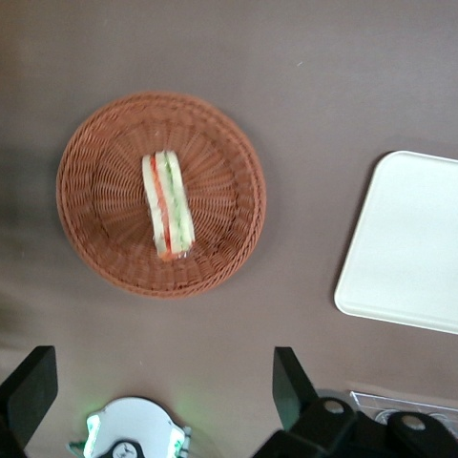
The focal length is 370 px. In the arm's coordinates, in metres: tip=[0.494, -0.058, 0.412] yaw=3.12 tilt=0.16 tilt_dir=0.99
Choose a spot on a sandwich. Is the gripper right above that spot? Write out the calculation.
Sandwich: at (166, 204)
Spot straight below the gripper: (208, 189)
Error right in the image ≈ -0.051 m
Error up in the image ≈ -0.007 m
Image right, in the arm's axes = (cos(yaw), sin(yaw)) = (cos(3.12), sin(3.12)) = (-1.000, 0.022)
Image up, in the arm's axes = (-sin(yaw), cos(yaw)) = (-0.022, -1.000)
Move = error right × image right + error up × image up = -0.051 × (-1.000, 0.022) + (-0.007) × (-0.022, -1.000) = (0.051, 0.006) m
New position = tip + move = (0.494, -0.058) + (0.051, 0.006) = (0.545, -0.052) m
Length of the move = √(0.051² + 0.006²) = 0.051 m
Lined up (within 0.02 m)? 0.051 ≥ 0.02, so no
